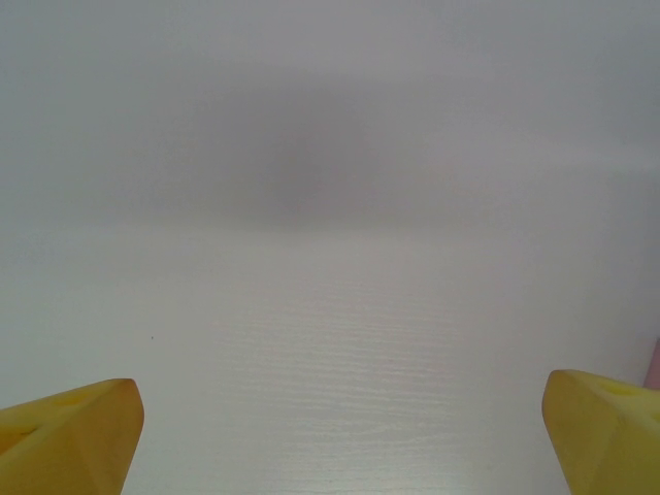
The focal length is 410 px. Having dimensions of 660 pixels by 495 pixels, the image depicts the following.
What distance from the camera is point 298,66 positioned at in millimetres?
263

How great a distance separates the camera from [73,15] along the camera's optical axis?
26.0 centimetres

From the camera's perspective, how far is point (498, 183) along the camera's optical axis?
0.258m

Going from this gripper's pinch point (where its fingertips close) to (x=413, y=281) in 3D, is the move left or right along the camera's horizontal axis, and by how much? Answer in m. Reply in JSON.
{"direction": "right", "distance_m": 0.050}

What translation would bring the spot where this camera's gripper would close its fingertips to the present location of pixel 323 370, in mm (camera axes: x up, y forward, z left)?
(-37, 141, 4)

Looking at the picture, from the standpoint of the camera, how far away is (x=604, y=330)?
0.809 ft

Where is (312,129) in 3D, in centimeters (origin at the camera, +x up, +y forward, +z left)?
(7.5, 25.7, 0.9)

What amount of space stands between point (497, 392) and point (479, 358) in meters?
0.022

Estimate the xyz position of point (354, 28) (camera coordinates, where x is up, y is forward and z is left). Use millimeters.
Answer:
(147, 270, -18)

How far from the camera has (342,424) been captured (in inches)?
9.07

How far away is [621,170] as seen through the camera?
26.4 centimetres

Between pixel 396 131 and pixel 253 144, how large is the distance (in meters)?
0.092

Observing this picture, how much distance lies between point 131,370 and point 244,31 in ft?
0.732

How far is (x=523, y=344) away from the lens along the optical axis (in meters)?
0.243

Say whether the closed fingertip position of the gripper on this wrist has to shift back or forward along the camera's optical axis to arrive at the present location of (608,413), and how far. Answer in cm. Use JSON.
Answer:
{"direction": "back", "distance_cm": 2.2}

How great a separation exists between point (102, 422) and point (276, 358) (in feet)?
0.514

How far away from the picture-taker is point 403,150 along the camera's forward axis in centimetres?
25.8

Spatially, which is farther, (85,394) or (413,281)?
(413,281)

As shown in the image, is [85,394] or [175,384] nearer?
[85,394]

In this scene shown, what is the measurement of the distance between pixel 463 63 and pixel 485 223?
0.110 meters

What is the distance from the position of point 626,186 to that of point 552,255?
0.236 ft

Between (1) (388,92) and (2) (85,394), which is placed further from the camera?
(1) (388,92)

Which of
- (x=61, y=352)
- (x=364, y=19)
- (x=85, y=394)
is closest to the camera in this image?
(x=85, y=394)

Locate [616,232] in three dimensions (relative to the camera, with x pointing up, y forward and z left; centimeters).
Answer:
(1.0, 25.7, -18.6)

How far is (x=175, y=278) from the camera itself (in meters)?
0.238

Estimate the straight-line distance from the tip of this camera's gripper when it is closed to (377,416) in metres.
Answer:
0.155

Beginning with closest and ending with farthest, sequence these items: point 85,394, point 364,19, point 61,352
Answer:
point 85,394 → point 61,352 → point 364,19
